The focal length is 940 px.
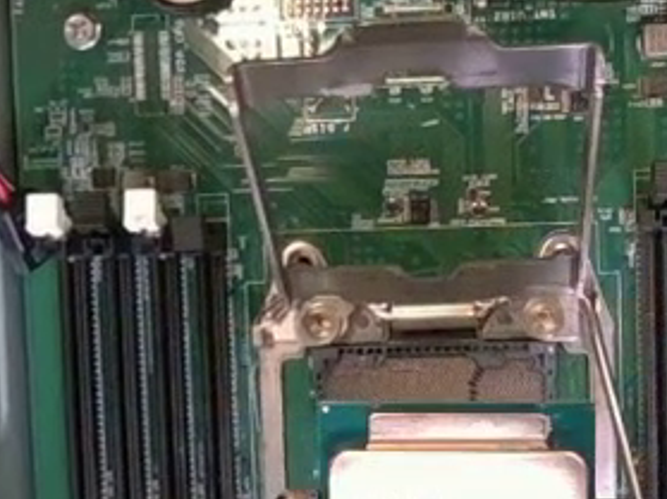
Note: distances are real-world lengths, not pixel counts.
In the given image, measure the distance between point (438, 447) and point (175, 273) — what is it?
0.273 ft

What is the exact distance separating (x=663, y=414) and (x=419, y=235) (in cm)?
6.4

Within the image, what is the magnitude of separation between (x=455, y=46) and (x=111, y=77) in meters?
0.093

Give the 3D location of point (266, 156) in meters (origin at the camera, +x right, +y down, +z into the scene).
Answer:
(-0.014, -0.020, 0.206)

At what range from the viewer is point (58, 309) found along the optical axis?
211 mm

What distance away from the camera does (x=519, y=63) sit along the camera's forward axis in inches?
5.89

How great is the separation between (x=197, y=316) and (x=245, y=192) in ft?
0.095

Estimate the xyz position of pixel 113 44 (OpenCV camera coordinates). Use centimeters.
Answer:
(-4.8, -4.5, 20.9)

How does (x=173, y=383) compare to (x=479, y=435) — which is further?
(x=173, y=383)

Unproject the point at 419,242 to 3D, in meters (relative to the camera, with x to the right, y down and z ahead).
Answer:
(0.019, -0.002, 0.202)

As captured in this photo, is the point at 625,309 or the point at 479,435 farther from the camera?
the point at 625,309

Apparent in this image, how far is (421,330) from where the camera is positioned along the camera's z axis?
19.7 centimetres

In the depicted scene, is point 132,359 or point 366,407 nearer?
point 366,407

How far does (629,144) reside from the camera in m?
0.196

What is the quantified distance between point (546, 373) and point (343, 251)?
0.050 m

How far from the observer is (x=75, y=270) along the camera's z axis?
0.676ft

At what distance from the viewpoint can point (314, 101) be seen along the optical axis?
20.4 cm

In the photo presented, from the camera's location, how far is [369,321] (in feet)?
0.651

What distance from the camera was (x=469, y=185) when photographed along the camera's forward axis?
0.200m

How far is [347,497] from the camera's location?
0.140 m
